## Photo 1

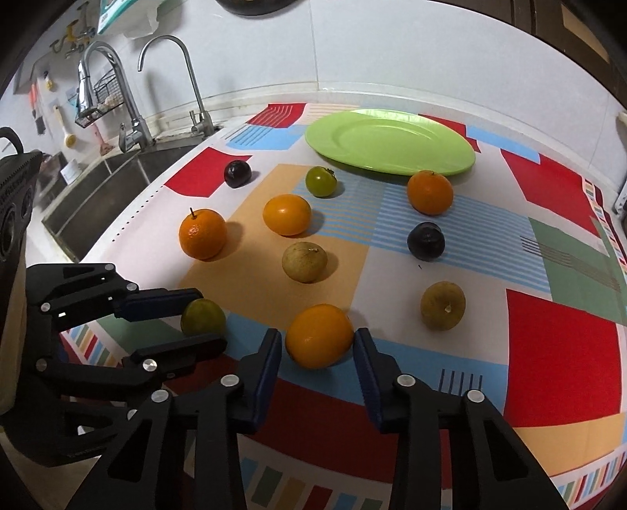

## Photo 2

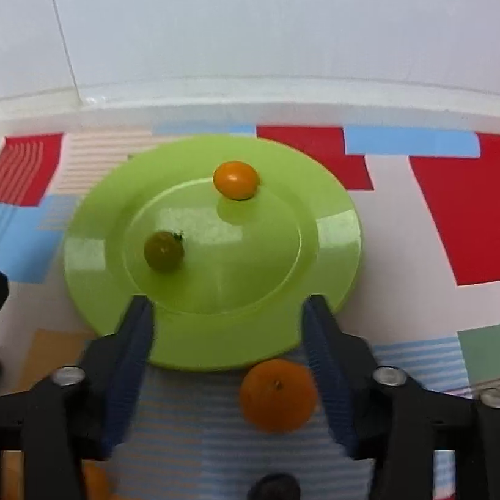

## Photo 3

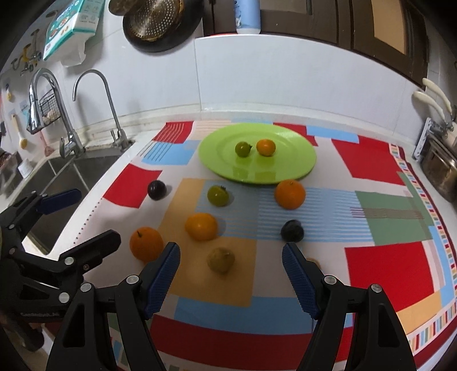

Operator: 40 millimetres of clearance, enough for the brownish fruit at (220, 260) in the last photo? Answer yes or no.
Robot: yes
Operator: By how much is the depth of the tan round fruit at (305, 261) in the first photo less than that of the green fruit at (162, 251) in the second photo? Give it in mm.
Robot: 108 millimetres
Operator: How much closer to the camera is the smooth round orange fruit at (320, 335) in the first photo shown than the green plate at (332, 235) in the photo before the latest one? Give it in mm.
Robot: 153 millimetres
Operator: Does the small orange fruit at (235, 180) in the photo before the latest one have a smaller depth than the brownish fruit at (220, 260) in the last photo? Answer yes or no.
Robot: no
